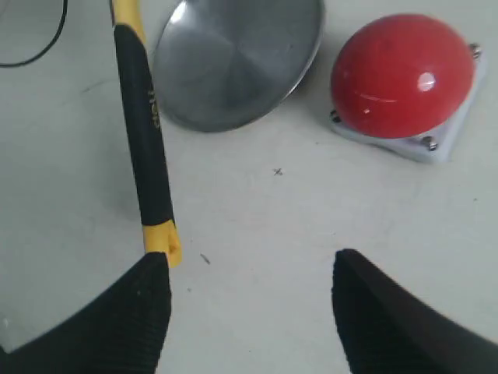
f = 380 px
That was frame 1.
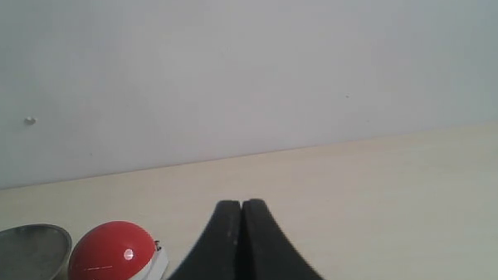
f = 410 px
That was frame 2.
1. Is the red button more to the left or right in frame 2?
left
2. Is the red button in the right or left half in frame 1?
right
